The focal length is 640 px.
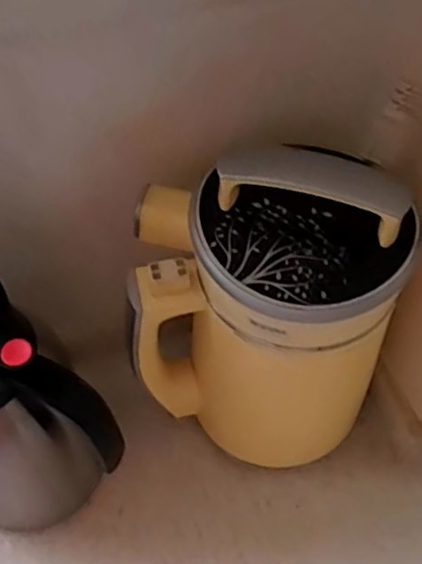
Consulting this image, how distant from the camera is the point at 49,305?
0.72m

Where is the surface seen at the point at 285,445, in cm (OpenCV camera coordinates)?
(7.2, 16.0, 61.6)

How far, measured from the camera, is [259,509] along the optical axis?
0.61 m

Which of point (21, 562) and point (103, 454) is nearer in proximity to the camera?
point (103, 454)

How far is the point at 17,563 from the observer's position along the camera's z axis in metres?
0.58

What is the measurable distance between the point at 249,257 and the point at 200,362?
0.639ft

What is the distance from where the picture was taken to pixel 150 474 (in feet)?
2.10

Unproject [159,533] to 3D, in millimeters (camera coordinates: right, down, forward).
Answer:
(-49, 240, 602)

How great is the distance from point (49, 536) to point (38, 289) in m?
0.26

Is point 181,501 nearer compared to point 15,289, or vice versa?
point 181,501

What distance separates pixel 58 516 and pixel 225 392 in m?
0.20

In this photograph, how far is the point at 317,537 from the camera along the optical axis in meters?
0.60

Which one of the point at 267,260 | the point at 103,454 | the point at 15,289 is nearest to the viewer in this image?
the point at 267,260

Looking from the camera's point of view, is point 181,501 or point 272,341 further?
point 181,501

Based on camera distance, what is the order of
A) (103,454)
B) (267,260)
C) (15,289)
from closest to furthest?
1. (267,260)
2. (103,454)
3. (15,289)

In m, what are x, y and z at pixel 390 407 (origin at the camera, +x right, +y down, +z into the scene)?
(0.182, 0.127, 0.636)

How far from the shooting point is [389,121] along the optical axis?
0.47m

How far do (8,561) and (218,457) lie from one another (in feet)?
0.71

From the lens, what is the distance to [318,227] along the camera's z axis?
0.44 m

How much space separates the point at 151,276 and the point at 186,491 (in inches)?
10.26

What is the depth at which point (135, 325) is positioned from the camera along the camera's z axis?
1.607ft

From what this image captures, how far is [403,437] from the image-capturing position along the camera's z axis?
633 mm

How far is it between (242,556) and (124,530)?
0.12m
